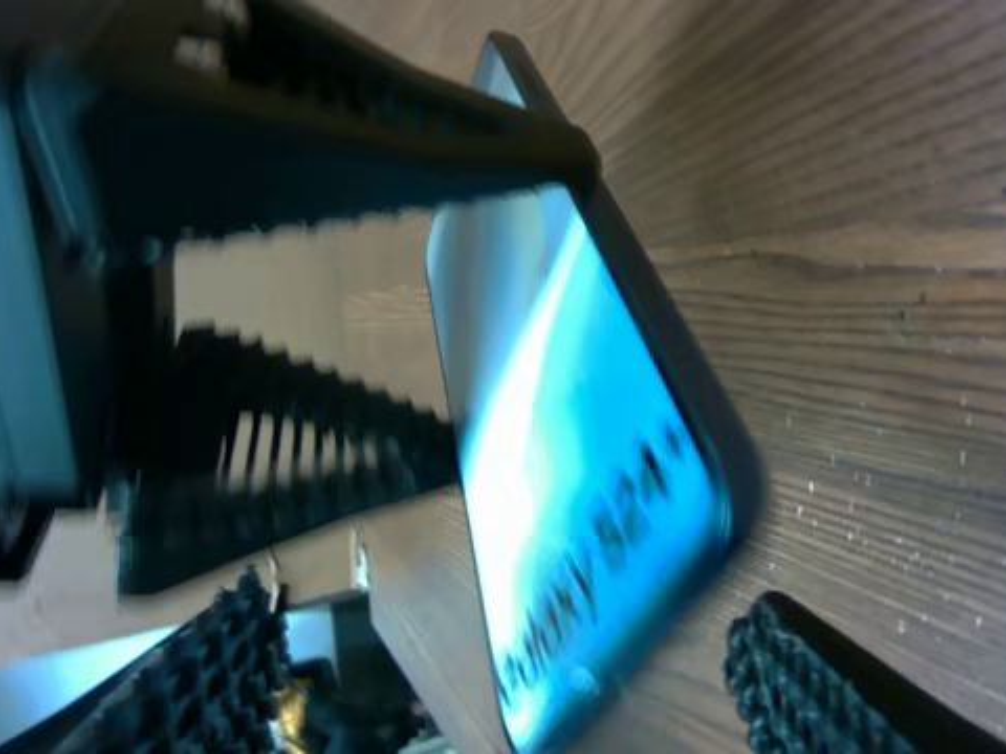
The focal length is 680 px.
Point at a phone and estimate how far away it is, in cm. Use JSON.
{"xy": [613, 480], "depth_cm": 9.7}
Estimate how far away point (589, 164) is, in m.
0.118
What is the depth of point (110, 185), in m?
0.080
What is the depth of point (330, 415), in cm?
16.2
